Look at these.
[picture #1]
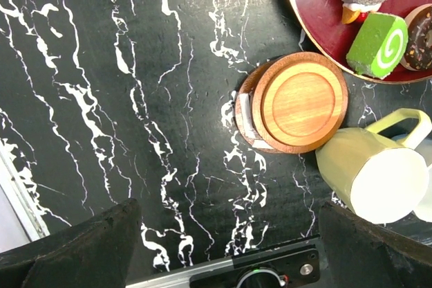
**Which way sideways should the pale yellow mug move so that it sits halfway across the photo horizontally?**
left

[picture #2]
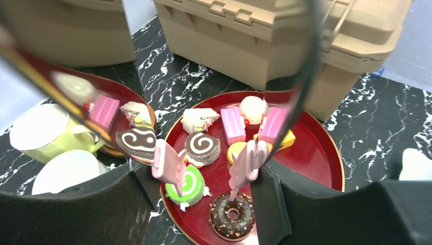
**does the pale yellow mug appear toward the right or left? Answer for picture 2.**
left

